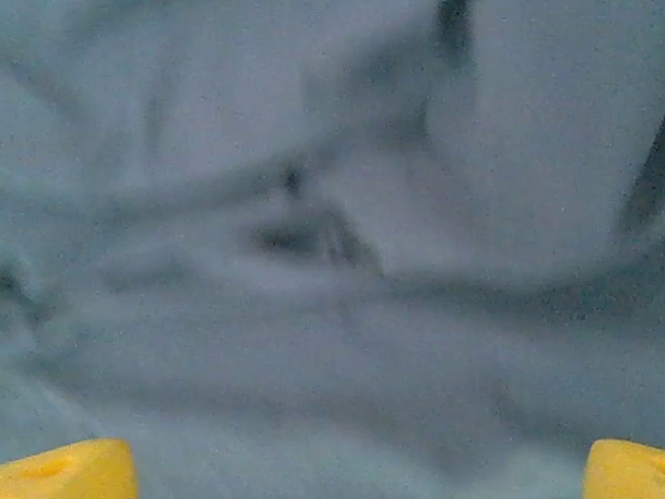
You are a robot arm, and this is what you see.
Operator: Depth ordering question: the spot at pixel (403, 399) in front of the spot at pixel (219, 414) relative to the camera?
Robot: Yes
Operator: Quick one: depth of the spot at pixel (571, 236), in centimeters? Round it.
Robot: The camera is 21 cm from the spot at pixel (571, 236).
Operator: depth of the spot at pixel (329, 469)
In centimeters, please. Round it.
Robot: Roughly 25 cm from the viewpoint.
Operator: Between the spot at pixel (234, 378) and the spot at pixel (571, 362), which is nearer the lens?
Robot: Should be the spot at pixel (571, 362).
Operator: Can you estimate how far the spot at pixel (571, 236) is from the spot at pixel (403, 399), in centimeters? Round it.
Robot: 9 cm or so.
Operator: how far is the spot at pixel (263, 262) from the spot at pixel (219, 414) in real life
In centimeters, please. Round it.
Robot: Roughly 7 cm.
